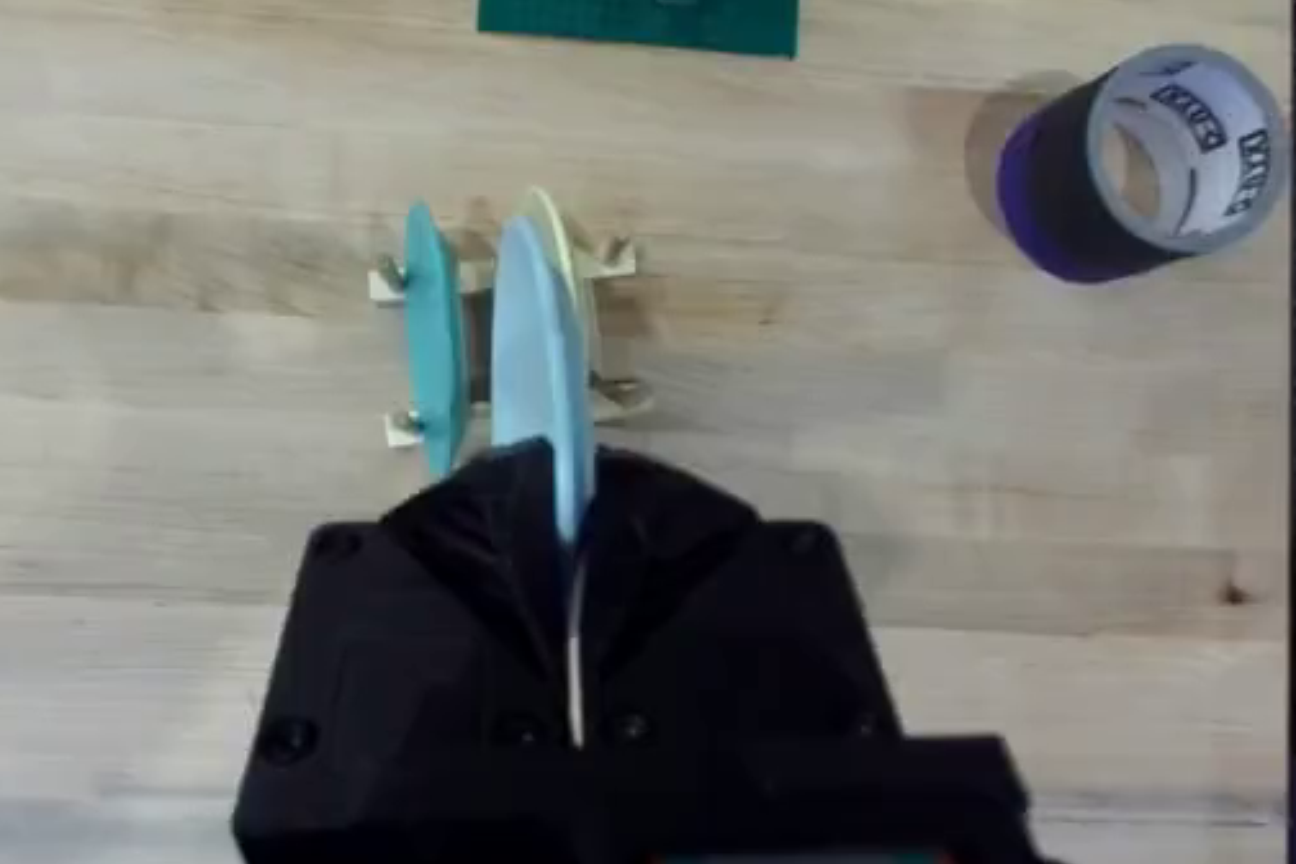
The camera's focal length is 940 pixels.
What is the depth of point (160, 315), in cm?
44.5
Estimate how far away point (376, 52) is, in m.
0.460
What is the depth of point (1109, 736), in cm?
47.0
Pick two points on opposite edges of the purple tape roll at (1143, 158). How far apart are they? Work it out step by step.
Actual size ≈ 8.7 cm
Edges: (1094, 80), (1185, 256)
Apparent size = √((1185 - 1094)² + (256 - 80)²) = 198 px
